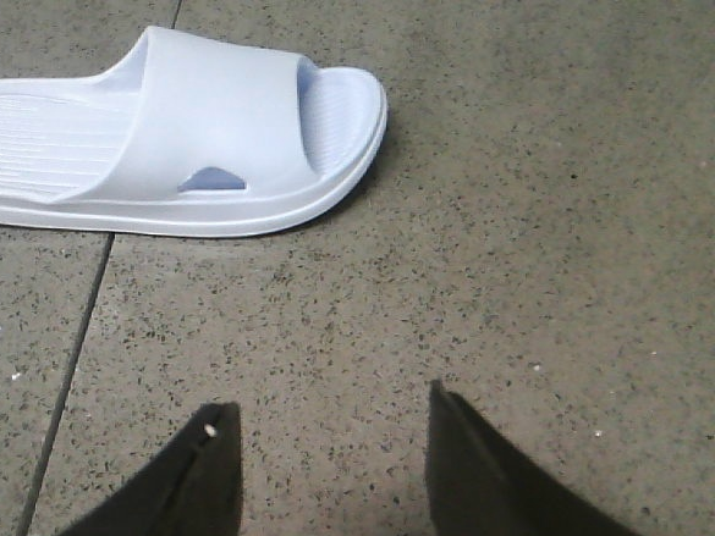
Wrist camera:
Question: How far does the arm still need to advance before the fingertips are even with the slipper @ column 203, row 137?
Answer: 18.0 centimetres

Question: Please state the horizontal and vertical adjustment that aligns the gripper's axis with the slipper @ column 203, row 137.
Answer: 5.7 centimetres to the left, then 3.5 centimetres up

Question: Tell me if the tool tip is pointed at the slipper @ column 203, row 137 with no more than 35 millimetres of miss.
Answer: no

